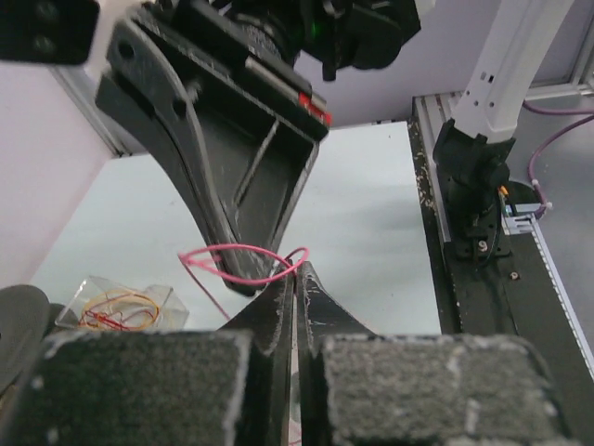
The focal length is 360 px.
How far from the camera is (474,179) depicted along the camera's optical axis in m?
0.458

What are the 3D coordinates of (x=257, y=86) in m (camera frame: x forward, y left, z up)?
(0.166, 0.020, 0.064)

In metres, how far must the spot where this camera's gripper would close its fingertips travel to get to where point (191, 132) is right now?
0.071

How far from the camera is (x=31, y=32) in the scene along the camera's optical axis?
0.163 metres

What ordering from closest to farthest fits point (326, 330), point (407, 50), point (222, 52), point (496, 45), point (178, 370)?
point (178, 370) < point (326, 330) < point (222, 52) < point (496, 45) < point (407, 50)

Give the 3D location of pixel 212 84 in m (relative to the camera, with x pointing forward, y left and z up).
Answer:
(0.162, 0.040, 0.064)

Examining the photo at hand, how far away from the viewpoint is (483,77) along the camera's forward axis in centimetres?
40.4

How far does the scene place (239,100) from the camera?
16.7 cm

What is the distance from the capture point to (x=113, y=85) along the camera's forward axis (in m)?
0.164

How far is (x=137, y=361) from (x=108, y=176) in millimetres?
922

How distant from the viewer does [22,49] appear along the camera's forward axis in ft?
0.543

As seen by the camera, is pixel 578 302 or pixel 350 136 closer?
pixel 578 302

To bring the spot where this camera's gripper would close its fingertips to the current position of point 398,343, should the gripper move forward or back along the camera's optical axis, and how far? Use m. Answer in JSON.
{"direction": "back", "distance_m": 0.115}

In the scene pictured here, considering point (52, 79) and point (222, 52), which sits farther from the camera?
point (52, 79)

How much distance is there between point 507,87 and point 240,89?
34.2cm

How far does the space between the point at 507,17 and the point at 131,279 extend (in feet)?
2.078

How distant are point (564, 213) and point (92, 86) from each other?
0.943m

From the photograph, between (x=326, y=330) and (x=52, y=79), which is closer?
(x=326, y=330)

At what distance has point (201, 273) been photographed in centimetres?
58.9

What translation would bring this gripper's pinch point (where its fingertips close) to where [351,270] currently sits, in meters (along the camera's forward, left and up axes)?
(0.383, -0.077, -0.048)

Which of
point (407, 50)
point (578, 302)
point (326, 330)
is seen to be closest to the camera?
point (326, 330)

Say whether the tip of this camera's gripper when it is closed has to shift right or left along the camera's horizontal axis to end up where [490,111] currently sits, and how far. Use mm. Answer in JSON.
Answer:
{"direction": "right", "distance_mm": 217}

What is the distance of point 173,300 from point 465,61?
68.3cm

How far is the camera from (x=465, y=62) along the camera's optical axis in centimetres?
70.2

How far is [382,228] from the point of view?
1.871ft

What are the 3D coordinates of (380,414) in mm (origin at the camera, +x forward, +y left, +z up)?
(30, -7, -16)

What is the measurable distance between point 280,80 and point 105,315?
0.485m
